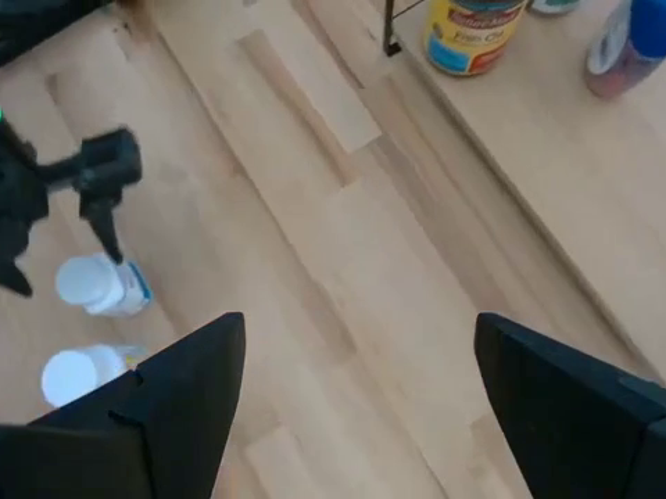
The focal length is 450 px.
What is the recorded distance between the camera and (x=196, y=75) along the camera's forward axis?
47.5 cm

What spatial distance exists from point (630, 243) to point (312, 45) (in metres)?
0.35

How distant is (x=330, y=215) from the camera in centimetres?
43.5

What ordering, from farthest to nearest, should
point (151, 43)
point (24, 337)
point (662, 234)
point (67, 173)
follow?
1. point (151, 43)
2. point (24, 337)
3. point (662, 234)
4. point (67, 173)

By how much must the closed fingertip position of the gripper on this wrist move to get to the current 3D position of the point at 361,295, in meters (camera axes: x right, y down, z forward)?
(0.018, 0.024, 0.310)

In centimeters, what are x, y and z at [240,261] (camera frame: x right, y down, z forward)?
(-8.9, 1.1, 43.3)

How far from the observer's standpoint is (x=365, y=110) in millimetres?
454

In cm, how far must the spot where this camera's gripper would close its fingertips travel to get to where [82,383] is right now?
30.5

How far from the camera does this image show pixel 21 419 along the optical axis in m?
0.42

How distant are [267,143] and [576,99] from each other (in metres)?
0.29

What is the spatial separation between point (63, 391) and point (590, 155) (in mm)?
461

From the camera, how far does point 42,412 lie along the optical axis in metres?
0.42

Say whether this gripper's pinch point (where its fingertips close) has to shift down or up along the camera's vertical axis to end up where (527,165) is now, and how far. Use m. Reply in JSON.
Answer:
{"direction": "up", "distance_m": 0.091}

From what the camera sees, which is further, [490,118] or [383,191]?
[383,191]

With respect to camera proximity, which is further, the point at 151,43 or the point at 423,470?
the point at 151,43

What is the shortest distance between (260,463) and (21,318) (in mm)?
277

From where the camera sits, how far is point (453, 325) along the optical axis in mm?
409

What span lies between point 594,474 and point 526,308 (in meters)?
0.36

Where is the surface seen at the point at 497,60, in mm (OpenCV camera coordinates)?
(141, -162, 388)

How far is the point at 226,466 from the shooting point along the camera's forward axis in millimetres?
398

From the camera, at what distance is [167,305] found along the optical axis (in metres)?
0.43

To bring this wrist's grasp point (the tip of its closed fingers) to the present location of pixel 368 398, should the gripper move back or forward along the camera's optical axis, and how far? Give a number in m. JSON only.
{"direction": "forward", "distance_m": 0.292}

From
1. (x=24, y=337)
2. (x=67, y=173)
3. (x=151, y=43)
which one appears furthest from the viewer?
(x=151, y=43)

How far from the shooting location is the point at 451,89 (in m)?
0.41

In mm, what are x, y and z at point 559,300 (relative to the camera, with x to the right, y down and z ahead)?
(204, 46, 407)

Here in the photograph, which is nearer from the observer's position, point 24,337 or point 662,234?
point 662,234

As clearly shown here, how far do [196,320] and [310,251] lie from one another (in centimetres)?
12.7
